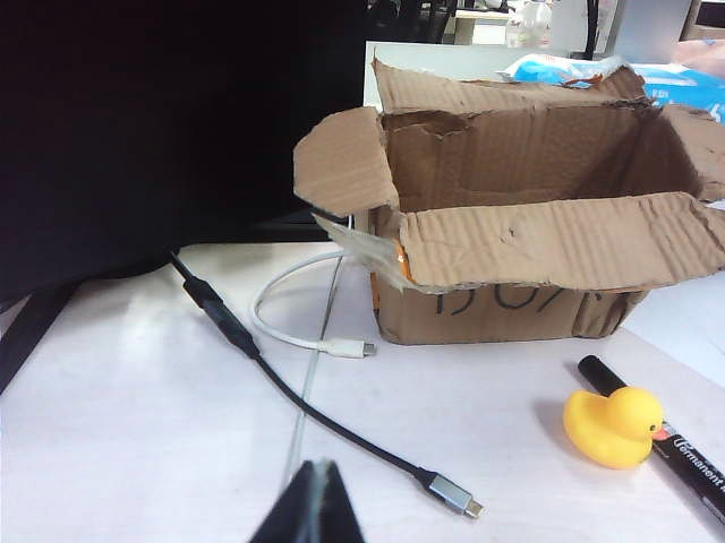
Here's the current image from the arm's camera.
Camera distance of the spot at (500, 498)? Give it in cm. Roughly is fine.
Around 27cm.
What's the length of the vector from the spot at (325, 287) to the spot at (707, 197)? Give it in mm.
Around 273mm, point to point.
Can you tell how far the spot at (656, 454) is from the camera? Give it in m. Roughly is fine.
It's roughly 0.30m from the lens.
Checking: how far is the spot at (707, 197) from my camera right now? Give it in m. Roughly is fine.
Close to 0.29m.
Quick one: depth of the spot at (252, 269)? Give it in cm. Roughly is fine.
Looks like 45cm.
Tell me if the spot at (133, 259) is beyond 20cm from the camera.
yes
